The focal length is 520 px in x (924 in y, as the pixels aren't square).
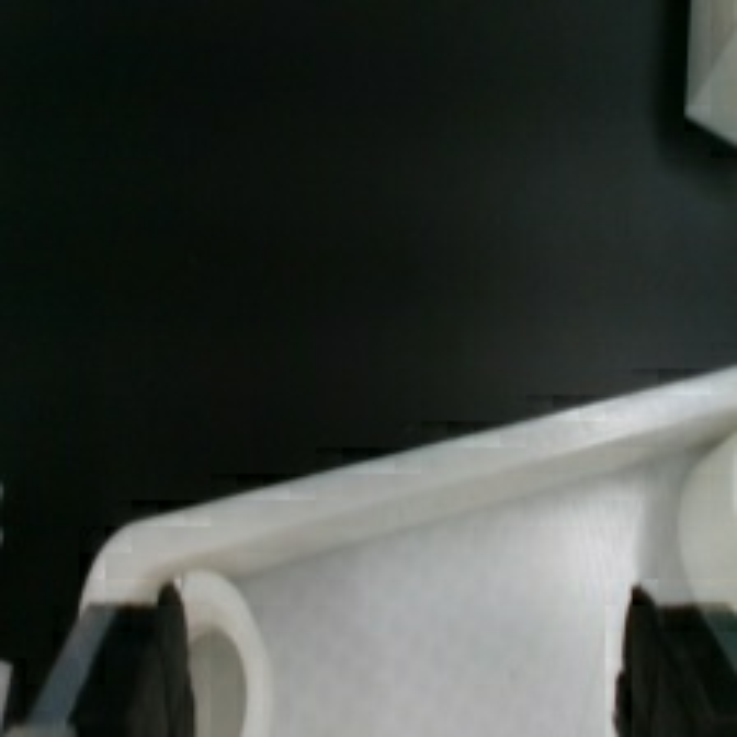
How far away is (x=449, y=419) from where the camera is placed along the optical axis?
173mm

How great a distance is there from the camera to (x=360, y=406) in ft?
0.560

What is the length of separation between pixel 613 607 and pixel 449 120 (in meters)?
0.113

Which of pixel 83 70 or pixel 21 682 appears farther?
pixel 83 70

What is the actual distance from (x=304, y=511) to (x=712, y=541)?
4.71 inches

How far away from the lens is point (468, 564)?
0.160 metres

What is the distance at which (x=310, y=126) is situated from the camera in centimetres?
19.5

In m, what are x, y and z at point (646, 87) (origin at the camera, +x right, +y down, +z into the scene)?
(0.112, -0.064, 0.215)

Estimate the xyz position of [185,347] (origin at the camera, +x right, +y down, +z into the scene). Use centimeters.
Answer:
(-6.1, -0.3, 17.0)

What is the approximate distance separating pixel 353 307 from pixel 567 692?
0.095m

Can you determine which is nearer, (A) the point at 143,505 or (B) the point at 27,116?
(A) the point at 143,505

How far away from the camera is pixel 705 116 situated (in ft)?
0.685

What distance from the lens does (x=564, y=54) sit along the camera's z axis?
21.5 centimetres

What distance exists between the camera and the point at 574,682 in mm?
154

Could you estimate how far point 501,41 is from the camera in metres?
0.213

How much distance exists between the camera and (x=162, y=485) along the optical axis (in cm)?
15.9

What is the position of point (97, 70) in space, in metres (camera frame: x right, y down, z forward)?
(-0.102, -0.060, 0.192)

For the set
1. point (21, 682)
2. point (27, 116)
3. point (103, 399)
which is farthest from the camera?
point (27, 116)

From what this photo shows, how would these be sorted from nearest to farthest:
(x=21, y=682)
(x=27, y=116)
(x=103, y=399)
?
(x=21, y=682), (x=103, y=399), (x=27, y=116)

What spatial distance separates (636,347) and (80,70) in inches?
8.23

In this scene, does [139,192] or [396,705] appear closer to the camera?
[396,705]

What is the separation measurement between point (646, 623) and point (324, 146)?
14.6 cm

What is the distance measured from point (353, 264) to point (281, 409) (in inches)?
1.53
